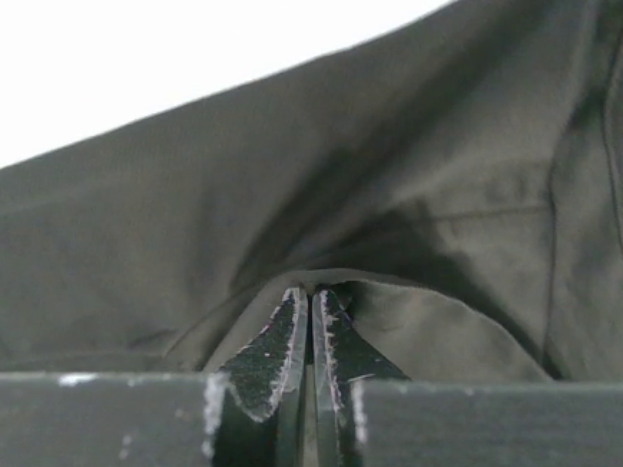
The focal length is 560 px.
Query: Is pixel <347, 115> located more distant from the camera compared to pixel <353, 265>?
Result: No.
Query: What depth would a depth sensor at the camera report for pixel <567, 304>? Use cm. Say it as you would aloud.
Result: Nineteen centimetres.
Query: Camera-to-pixel <49, 52> range? Use cm. Say it as you would aloud.
Result: Twenty centimetres.
